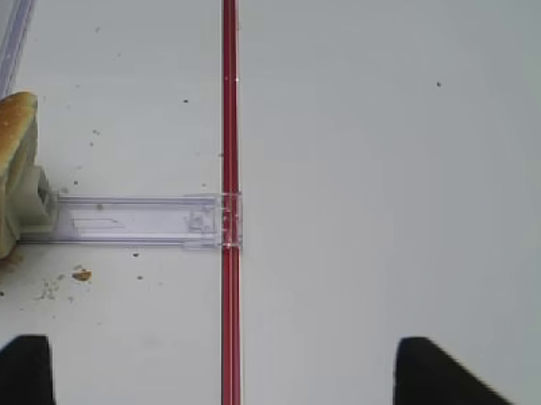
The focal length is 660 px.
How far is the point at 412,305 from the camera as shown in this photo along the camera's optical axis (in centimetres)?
38.3

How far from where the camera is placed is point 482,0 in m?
0.556

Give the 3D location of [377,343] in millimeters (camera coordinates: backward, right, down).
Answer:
(-367, 58, 77)

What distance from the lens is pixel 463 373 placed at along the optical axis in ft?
0.339

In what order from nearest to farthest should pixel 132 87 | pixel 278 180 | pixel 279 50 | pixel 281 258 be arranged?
pixel 281 258, pixel 278 180, pixel 132 87, pixel 279 50

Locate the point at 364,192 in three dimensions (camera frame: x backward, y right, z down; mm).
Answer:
(-430, 61, -7)

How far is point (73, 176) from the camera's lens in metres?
0.421

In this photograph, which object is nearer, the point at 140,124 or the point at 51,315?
the point at 51,315

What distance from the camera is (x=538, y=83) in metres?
0.501

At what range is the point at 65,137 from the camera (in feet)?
1.446

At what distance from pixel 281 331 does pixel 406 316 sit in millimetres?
72

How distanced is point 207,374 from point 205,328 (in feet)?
0.087

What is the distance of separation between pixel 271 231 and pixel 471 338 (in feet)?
0.419

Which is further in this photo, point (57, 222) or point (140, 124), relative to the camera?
point (140, 124)

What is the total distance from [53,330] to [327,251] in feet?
0.541

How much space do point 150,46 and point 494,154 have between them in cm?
26.0

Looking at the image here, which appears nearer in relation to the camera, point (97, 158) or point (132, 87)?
point (97, 158)

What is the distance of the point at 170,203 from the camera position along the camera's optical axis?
414 mm

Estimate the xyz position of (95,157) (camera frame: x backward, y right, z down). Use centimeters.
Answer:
(-43.1, -11.7, -3.0)

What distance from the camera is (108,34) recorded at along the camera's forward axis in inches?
19.87

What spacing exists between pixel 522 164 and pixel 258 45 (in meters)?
0.208

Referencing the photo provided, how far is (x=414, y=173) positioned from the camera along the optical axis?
17.39 inches

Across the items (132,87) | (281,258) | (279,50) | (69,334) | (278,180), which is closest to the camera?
(69,334)
